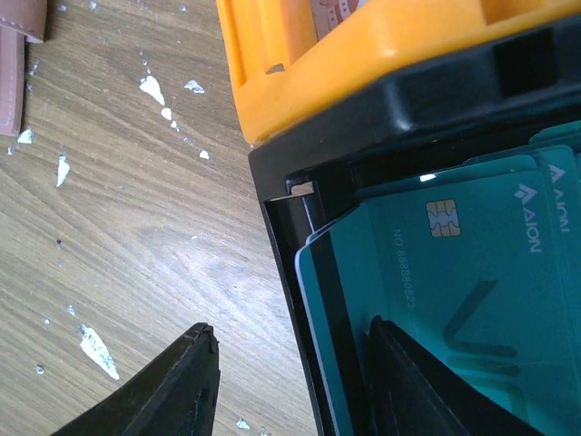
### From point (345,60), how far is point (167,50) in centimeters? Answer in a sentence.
It comes to 11.4 centimeters.

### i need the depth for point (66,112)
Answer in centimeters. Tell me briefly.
Around 15.5 centimeters.

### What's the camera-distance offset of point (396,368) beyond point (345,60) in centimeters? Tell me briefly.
Roughly 2.4 centimeters farther from the camera.

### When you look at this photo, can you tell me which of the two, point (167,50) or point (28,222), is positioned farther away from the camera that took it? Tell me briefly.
Farther: point (28,222)

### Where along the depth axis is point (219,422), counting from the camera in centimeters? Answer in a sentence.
Point (219,422) sits about 15.9 centimeters away.

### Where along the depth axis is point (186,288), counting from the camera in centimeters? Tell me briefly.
Somewhere near 15.3 centimeters.

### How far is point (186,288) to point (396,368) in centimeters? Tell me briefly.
10.3 centimeters or so.

